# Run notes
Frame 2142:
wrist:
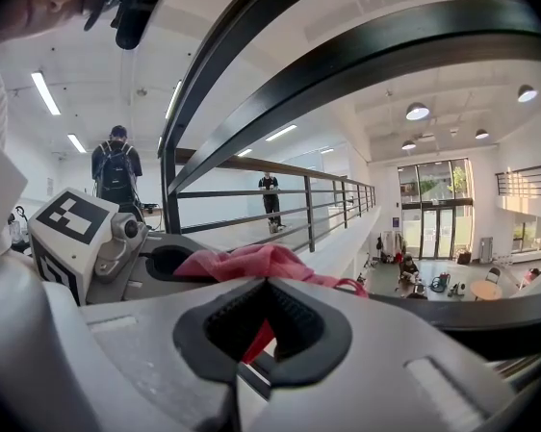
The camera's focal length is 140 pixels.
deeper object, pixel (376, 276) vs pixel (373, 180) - pixel (373, 180)
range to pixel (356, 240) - 2.17 m
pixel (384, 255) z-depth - 5.39 m
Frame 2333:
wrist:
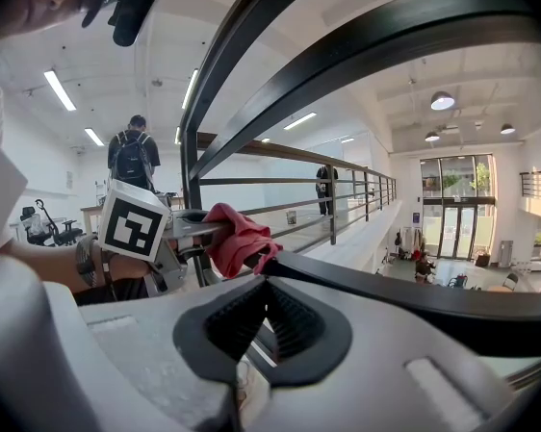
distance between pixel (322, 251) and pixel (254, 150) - 1.05 m
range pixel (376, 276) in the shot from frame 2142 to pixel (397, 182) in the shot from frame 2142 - 3.92 m
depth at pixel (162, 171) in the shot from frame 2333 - 4.61 m
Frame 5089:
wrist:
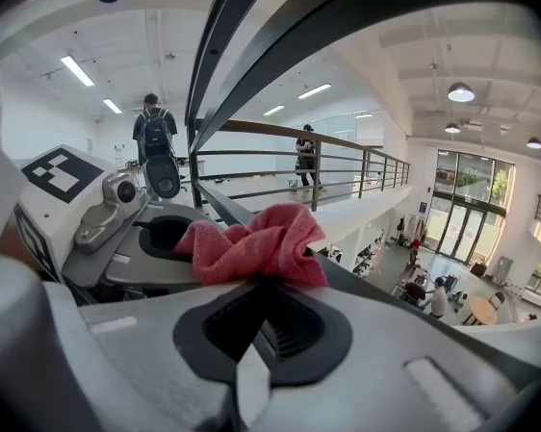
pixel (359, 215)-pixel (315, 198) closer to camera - pixel (315, 198)
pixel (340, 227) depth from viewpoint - 1.63 m
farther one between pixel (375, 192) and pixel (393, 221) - pixel (393, 221)
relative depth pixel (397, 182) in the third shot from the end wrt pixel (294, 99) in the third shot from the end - 4.86 m
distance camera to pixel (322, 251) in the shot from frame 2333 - 1.30 m
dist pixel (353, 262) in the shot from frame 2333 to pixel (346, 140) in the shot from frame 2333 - 4.36 m
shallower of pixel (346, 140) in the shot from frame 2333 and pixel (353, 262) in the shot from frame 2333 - pixel (353, 262) in the shot from frame 2333
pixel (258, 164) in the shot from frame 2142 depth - 0.93 m
